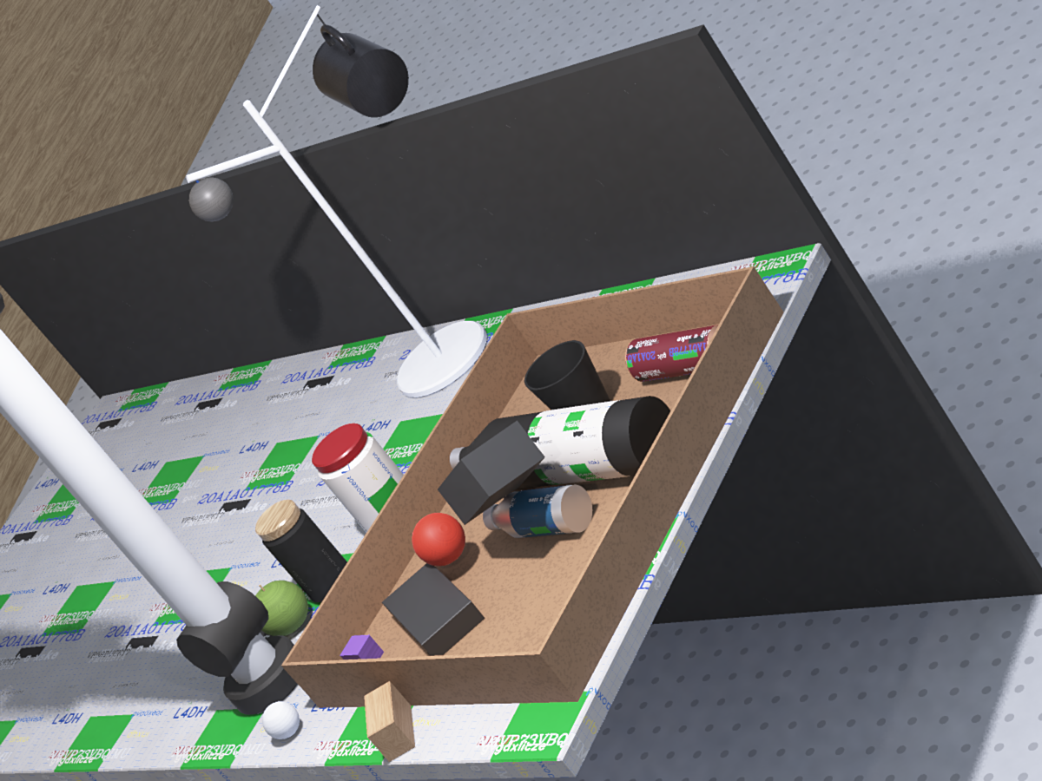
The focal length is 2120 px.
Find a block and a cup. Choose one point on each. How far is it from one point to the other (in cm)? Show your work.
Block: pixel (389, 721), depth ≈ 226.9 cm
Cup: pixel (565, 377), depth ≈ 253.4 cm
Gap in the image plane ≈ 41.8 cm
Depth gap = 253.4 − 226.9 = 26.5 cm
Total distance = √(gap in the image plane² + depth gap²) = √(41.8² + 26.5²) = 49.5 cm
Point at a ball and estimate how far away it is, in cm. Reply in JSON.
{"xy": [280, 720], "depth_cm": 241.6}
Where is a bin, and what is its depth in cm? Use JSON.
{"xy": [491, 472], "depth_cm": 234.9}
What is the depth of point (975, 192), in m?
3.782
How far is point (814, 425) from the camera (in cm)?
285.5
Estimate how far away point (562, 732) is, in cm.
216.0
